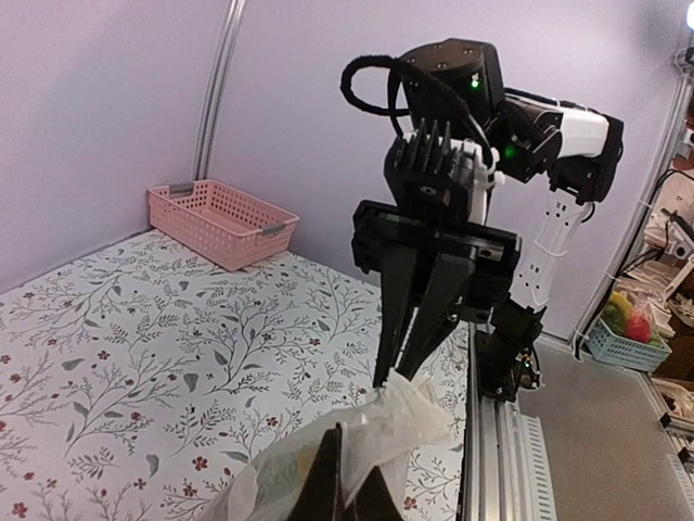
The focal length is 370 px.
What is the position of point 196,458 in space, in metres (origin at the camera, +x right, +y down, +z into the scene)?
(-0.152, 0.211, 0.324)

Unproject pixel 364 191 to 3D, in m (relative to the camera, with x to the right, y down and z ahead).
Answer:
(0.047, -0.139, 0.800)

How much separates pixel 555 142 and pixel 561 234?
26.4 centimetres

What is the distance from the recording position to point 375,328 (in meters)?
0.644

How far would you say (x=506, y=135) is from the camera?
0.257 m

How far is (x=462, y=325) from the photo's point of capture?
28.99 inches

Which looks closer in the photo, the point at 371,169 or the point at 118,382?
the point at 118,382

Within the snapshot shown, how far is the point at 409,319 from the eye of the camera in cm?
19.7

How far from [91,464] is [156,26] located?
71.5 cm

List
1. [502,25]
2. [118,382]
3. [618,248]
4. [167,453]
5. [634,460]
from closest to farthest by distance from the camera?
[167,453] → [118,382] → [634,460] → [502,25] → [618,248]

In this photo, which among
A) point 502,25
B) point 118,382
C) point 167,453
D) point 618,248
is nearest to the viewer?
point 167,453

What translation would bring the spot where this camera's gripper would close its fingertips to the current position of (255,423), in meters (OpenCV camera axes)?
(-0.102, 0.143, 0.297)

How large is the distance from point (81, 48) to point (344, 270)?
2.343 ft

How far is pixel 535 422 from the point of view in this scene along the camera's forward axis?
0.496 metres

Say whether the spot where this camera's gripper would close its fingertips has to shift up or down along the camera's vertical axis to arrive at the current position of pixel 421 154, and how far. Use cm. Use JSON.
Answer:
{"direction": "up", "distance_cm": 8.9}

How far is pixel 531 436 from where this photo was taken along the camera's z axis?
0.466m

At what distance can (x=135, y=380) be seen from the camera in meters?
0.384

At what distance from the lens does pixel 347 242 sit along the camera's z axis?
848mm

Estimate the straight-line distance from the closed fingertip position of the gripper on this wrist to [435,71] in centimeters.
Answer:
19.5

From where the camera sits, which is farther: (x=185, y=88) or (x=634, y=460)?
(x=185, y=88)

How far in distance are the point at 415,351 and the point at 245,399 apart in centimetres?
31.3

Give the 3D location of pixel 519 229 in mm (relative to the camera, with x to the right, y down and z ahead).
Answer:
(384, -56, 742)

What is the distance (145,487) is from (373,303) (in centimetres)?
53.5

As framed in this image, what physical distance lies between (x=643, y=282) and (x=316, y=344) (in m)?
0.758

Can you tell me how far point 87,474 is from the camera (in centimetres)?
25.4

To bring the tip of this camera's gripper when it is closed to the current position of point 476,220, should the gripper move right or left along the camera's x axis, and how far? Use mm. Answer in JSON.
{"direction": "right", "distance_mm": 82}
